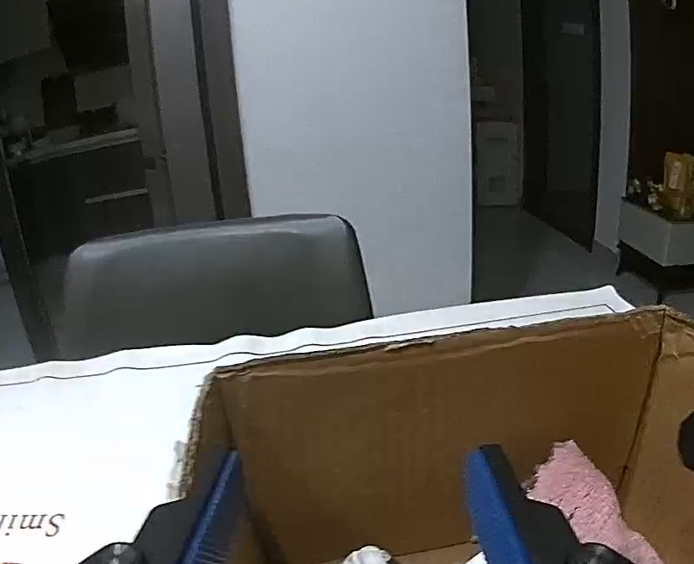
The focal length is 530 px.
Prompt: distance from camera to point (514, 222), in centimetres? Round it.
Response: around 324 cm

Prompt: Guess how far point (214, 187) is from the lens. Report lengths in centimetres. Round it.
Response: around 136 cm

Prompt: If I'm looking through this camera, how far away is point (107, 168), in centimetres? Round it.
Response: around 301 cm

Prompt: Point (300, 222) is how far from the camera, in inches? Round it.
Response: around 23 in

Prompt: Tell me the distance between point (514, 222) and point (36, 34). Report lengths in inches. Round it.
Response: around 132 in

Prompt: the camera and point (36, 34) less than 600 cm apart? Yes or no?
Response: yes

